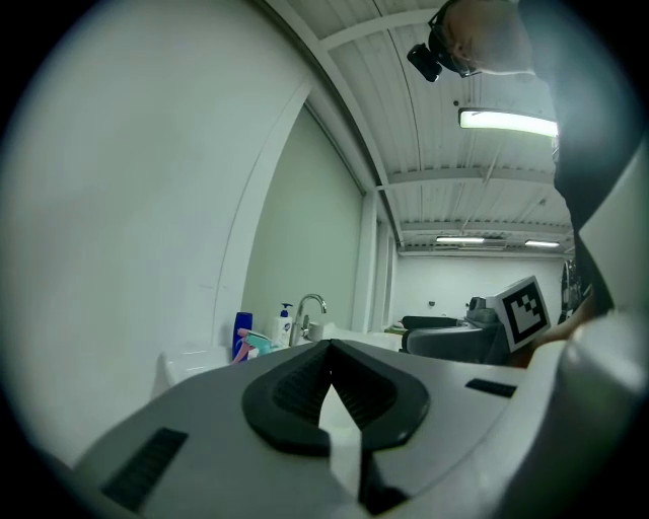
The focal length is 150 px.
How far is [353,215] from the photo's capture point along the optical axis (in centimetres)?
192.8

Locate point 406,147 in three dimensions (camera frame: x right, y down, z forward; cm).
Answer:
(106.7, -154.0, 164.1)

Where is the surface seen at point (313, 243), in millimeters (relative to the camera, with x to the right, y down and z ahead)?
(-97, -140, 1169)

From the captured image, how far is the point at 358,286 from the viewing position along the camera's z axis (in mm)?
1970

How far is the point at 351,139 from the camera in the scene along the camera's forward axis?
1414 millimetres

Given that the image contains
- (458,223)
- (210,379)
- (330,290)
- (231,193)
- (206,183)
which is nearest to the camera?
(210,379)

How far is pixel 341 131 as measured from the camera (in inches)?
51.32

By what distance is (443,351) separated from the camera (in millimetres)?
115

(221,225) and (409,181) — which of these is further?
(409,181)

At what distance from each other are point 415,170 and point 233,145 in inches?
100.29

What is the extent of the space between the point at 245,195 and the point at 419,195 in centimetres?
308.0

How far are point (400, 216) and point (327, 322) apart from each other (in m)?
3.215

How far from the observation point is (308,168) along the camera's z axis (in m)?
1.102

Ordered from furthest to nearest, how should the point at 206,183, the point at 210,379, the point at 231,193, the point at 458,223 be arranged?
1. the point at 458,223
2. the point at 231,193
3. the point at 206,183
4. the point at 210,379

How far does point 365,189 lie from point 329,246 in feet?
4.691

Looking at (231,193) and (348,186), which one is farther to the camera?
(348,186)

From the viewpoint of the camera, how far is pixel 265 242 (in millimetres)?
777

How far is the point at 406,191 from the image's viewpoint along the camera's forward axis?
8.244 ft

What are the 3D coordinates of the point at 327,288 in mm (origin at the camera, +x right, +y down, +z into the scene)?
(5, 234, 1338)

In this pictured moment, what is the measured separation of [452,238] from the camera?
3152 mm

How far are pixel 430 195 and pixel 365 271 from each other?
2065 mm

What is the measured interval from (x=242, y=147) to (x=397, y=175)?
7.967ft

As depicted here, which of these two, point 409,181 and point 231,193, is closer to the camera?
point 231,193
